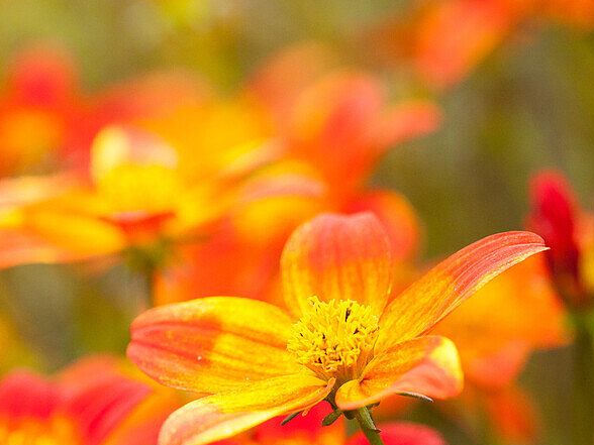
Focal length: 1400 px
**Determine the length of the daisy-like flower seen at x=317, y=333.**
around 3.9 centimetres

